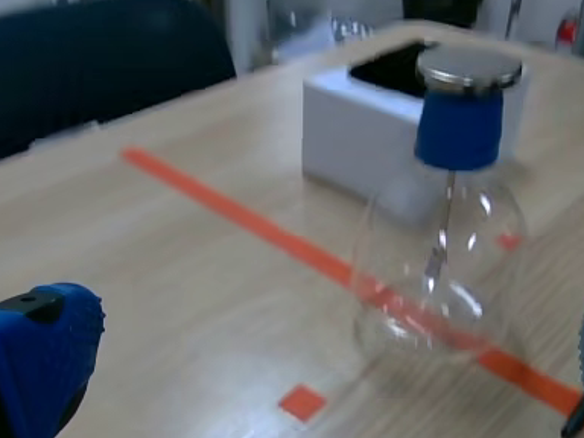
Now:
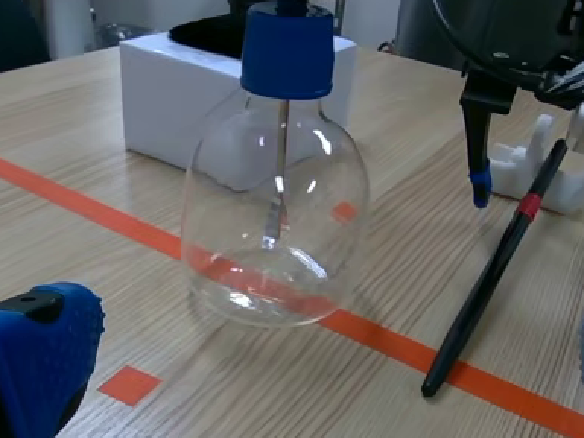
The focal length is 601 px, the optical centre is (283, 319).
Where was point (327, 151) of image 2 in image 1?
[487, 210]
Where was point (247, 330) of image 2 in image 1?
[403, 361]
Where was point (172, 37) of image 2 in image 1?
[351, 73]
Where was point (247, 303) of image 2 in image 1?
[405, 334]
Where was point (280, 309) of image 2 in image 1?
[435, 343]
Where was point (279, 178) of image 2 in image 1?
[442, 233]
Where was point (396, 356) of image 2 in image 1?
[540, 396]
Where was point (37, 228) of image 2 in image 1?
[228, 252]
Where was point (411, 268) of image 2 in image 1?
[565, 305]
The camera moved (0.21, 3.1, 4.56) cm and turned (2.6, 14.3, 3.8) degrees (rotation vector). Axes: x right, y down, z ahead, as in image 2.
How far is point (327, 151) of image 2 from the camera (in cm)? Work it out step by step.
In image 1: (487, 210)
Lens distortion: small
With the camera's turn undone = (487, 210) rotated by (-2.6, -14.3, -3.8) degrees = (323, 235)
Parallax in y = 235 - 151 = 84 px
Pixels from centre = 235 - 319 = -84 px
Depth = (focal length * move down - pixels from centre * move ahead) / parallax = (601 * 3.1 - (-84) * 4.56) / 84 = (1863.1 - (-383.04)) / 84 = 2246.14 / 84 = 26.7 cm
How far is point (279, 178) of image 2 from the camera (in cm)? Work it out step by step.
In image 1: (442, 233)
Lens distortion: small
With the camera's turn undone = (442, 233) rotated by (-2.6, -14.3, -3.8) degrees = (283, 258)
Parallax in y = 258 - 178 = 80 px
Pixels from centre = 258 - 319 = -61 px
Depth = (focal length * move down - pixels from centre * move ahead) / parallax = (601 * 3.1 - (-61) * 4.56) / 80 = (1863.1 - (-278.16)) / 80 = 2141.26 / 80 = 26.8 cm
